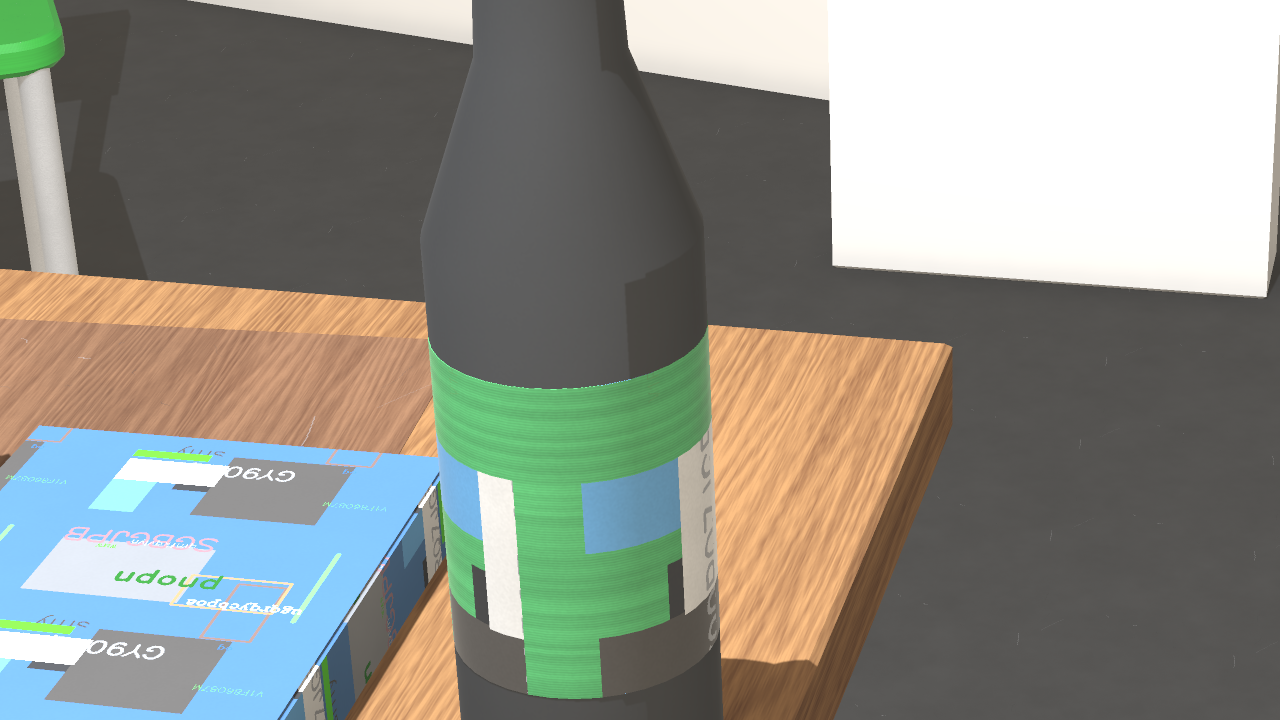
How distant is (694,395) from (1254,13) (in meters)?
2.34

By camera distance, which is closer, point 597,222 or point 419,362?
point 597,222

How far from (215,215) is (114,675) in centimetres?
266.4

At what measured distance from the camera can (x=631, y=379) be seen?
615 millimetres

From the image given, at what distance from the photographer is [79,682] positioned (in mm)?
692

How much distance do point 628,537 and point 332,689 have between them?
0.11m

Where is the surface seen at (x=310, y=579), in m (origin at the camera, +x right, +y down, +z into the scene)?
(-0.081, 0.054, 0.730)

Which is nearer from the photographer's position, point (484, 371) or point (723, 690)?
point (484, 371)

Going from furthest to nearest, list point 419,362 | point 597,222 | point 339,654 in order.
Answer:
point 419,362
point 339,654
point 597,222

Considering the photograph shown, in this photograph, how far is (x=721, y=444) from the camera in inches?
32.87

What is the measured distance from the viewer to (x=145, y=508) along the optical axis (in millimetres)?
767

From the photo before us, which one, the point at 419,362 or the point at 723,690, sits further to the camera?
the point at 419,362

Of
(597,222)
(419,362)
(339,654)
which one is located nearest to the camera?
(597,222)

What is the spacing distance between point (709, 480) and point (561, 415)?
1.84 inches

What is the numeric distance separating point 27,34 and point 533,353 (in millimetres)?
1981

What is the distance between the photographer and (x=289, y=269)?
318.2cm

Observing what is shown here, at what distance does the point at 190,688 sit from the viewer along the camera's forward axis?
0.69m

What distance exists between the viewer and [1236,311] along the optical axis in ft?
9.78

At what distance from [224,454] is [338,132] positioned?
9.087 ft

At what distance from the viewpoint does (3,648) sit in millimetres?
708

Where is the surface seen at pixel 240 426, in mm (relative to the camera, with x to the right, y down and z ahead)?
(-115, 19, 858)

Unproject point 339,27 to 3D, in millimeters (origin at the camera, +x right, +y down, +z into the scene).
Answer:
(-390, -432, 3871)

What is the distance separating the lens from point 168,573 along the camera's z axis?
2.415 ft
